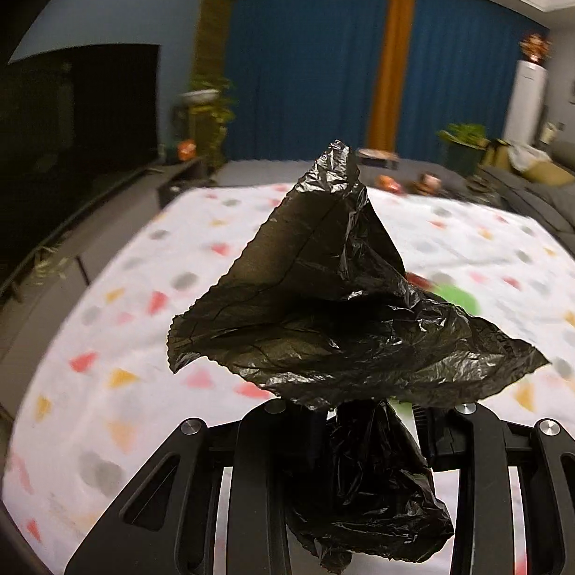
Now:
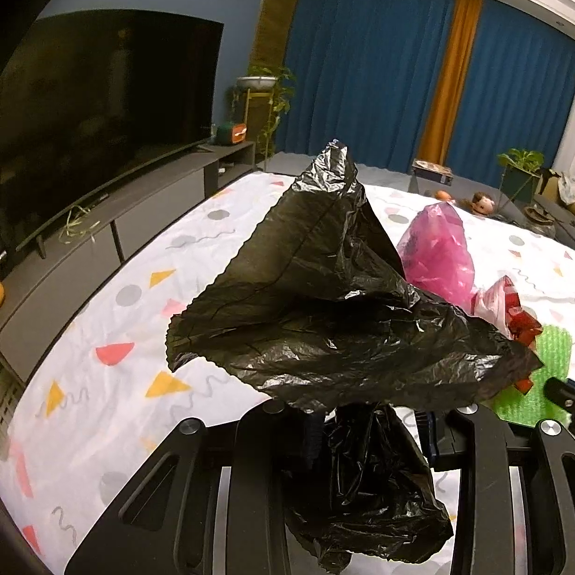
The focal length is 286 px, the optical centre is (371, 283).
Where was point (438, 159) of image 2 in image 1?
[386, 145]
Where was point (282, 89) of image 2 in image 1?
[225, 99]
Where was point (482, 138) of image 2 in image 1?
[428, 119]
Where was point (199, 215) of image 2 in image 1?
[144, 237]
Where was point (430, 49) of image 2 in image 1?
[367, 39]
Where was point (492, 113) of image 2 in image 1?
[436, 93]
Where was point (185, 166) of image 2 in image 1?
[139, 190]
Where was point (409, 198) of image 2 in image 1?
hidden
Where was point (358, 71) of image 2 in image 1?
[298, 70]
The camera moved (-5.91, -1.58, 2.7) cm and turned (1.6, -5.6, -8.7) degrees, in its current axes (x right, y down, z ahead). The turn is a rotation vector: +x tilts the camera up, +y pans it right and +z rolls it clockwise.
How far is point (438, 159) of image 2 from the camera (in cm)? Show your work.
Match in image 1: (386, 145)
Lens distortion: too large to triangulate
Depth by eye ≈ 290.8 cm
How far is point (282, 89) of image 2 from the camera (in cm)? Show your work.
Match in image 1: (225, 99)
Lens distortion: too large to triangulate
Depth by eye ≈ 176.6 cm
